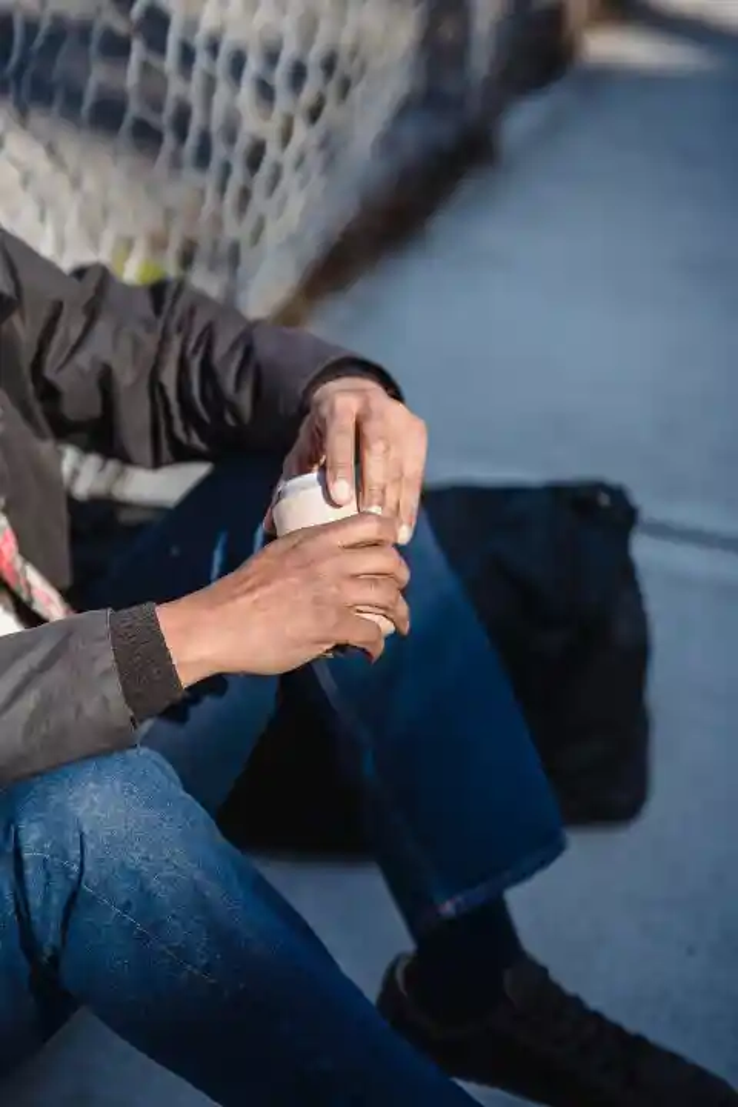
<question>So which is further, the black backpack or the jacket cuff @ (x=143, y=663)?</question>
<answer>The black backpack</answer>
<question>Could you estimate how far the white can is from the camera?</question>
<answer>5.3 feet</answer>
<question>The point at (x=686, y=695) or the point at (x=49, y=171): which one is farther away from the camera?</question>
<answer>The point at (x=49, y=171)</answer>
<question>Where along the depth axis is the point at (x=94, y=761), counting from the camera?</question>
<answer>4.8 feet</answer>
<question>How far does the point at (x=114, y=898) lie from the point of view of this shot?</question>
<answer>4.7 feet</answer>
